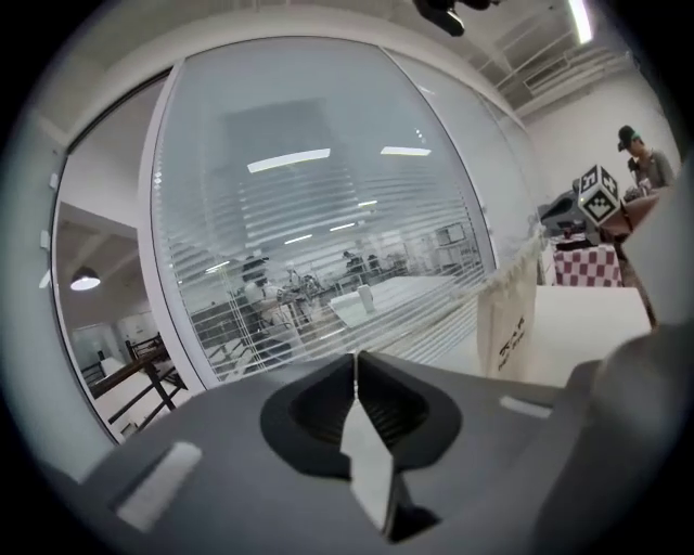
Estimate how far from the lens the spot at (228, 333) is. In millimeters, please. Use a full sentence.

Looking through the camera, the spot at (228, 333) is about 298 millimetres away.

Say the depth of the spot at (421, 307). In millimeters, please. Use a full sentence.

From the viewpoint of this photo, the spot at (421, 307) is 458 millimetres away.

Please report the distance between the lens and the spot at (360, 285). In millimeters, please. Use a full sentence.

The spot at (360, 285) has a depth from the camera of 402 millimetres.

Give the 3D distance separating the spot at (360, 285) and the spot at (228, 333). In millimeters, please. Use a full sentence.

A string stretched from the spot at (360, 285) to the spot at (228, 333) would measure 325 millimetres.

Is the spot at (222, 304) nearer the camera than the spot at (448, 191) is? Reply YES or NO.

YES

